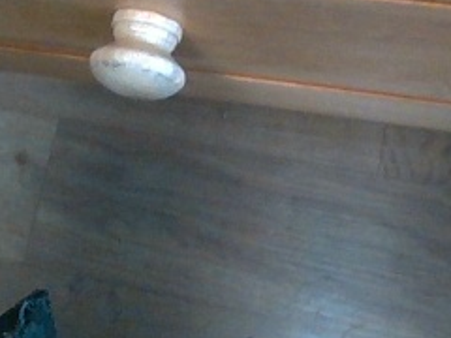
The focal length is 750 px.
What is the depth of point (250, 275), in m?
0.51
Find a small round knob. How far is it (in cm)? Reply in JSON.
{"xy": [138, 68], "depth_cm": 18.7}
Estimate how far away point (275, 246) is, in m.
0.51
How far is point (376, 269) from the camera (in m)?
0.50
